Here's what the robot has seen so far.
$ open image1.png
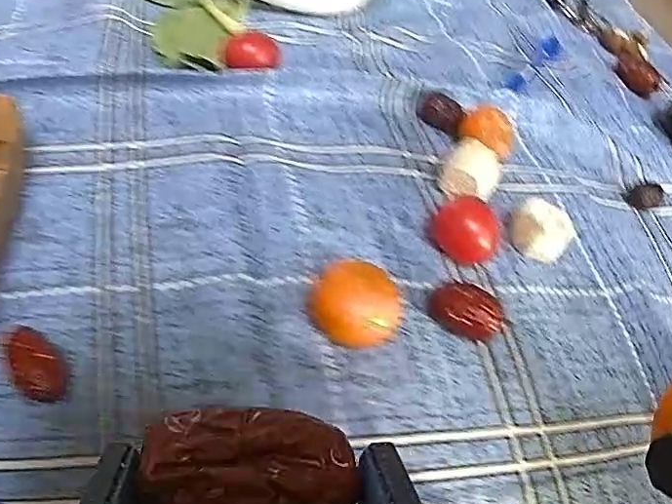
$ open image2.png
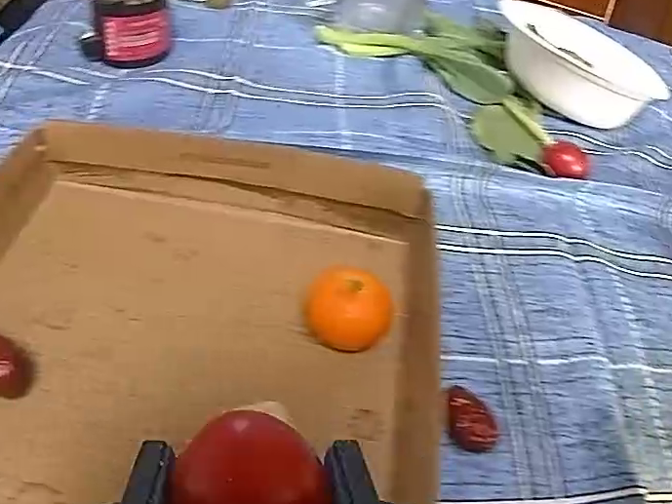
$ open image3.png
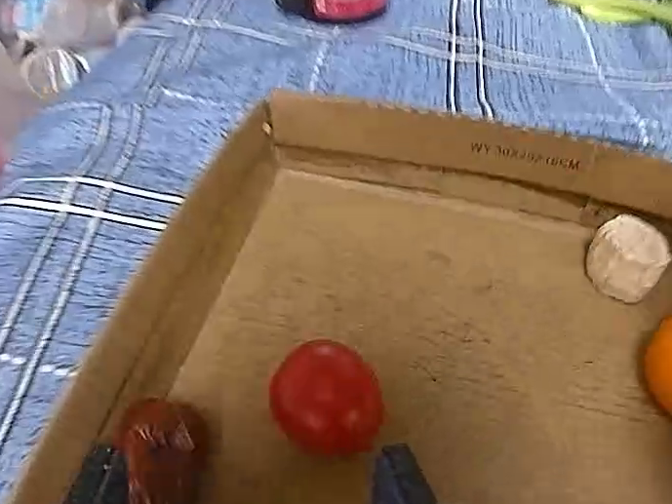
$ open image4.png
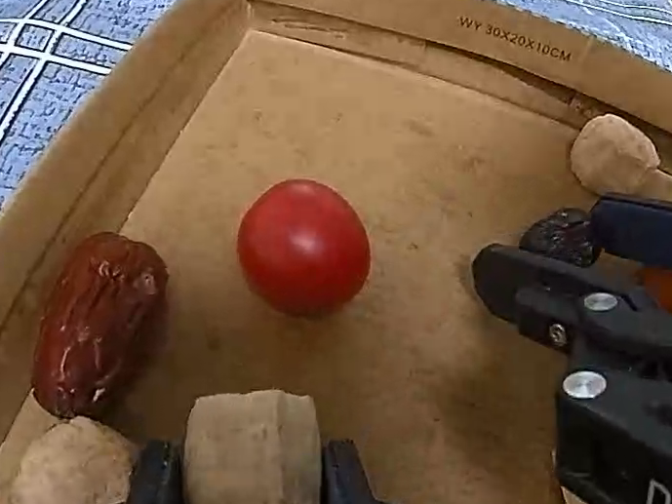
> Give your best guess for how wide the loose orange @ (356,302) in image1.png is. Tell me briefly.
About 1.4 inches, judging by the image.
